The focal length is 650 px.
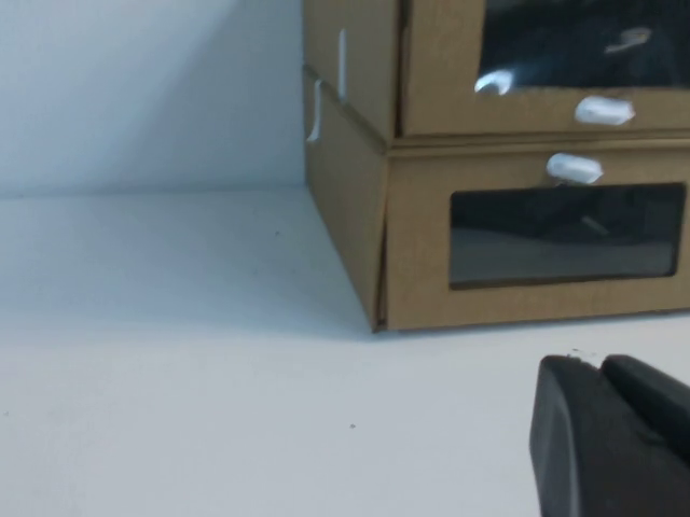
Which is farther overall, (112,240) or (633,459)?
(112,240)

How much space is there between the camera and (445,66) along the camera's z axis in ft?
1.30

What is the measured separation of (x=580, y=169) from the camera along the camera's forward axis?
0.44 m

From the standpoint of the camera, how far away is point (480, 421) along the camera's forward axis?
0.39 m

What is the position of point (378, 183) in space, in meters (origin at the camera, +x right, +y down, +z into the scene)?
(0.021, -0.055, 0.439)

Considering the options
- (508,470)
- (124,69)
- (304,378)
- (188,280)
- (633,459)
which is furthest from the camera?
(124,69)

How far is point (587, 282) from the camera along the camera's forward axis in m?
0.49

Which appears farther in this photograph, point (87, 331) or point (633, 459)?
point (87, 331)

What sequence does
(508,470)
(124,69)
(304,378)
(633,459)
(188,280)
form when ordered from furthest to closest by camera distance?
(124,69), (188,280), (304,378), (508,470), (633,459)

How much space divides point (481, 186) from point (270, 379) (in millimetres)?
190

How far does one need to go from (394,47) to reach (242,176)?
376 mm

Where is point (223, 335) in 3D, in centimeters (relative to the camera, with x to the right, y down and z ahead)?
(-8.9, 5.1, 47.3)

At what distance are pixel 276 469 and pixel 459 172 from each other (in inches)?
8.67

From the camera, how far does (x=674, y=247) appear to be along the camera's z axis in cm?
49.1

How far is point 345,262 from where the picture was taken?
0.56 metres

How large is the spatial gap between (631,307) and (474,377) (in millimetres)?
157

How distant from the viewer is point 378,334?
47.6cm

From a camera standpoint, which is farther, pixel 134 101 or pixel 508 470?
pixel 134 101

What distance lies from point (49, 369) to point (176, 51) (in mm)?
375

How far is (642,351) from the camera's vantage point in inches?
18.20

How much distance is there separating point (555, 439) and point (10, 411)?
0.38 metres

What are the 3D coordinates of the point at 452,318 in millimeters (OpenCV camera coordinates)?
(77, 39, 482)

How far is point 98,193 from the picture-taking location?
2.373 feet
